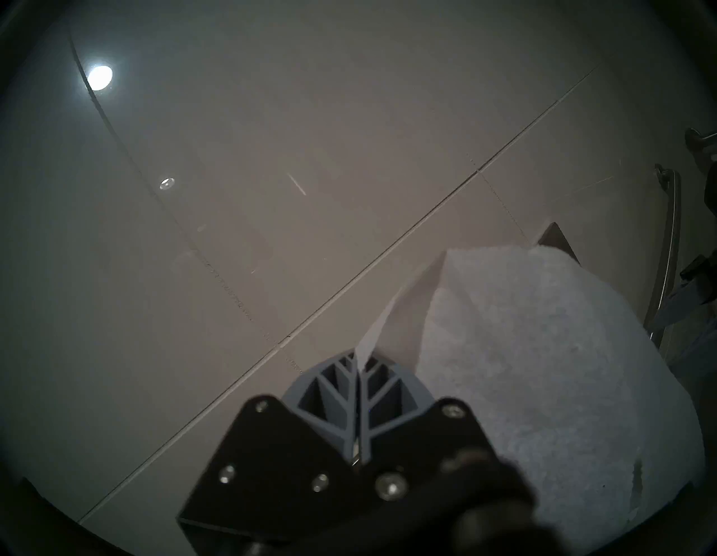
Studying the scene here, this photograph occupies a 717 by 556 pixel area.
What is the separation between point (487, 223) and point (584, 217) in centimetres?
21.5

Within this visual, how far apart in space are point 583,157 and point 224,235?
1.848ft

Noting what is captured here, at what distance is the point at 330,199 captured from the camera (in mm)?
253

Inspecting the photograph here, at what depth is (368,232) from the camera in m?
0.261

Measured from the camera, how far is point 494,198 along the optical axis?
317 millimetres

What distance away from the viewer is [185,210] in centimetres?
21.3

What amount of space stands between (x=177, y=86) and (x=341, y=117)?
0.165 m

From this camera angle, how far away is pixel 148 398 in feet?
0.614

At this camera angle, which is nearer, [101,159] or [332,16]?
[101,159]

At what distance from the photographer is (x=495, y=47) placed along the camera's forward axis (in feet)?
1.213

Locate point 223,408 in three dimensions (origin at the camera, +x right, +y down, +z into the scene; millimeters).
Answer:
(-108, 104, 204)

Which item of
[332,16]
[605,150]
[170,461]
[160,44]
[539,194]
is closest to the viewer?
[170,461]

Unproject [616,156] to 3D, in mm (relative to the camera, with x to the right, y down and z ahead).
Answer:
(546, -259, 459)

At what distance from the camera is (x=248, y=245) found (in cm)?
22.6

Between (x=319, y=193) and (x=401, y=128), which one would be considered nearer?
(x=319, y=193)

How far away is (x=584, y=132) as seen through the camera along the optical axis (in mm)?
420

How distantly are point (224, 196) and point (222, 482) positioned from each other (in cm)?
22.3

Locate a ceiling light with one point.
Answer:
(99, 77)
